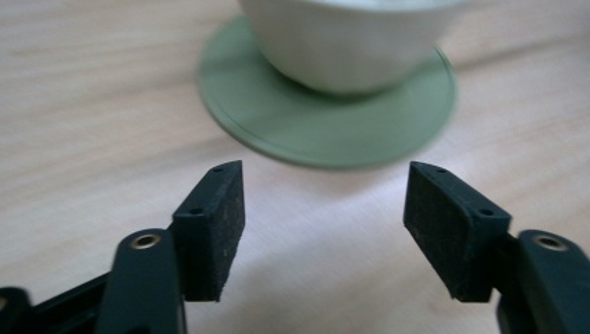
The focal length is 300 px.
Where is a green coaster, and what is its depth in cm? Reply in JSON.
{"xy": [313, 128], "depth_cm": 15.9}
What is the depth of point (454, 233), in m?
0.073
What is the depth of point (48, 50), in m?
0.192
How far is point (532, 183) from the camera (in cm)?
15.1
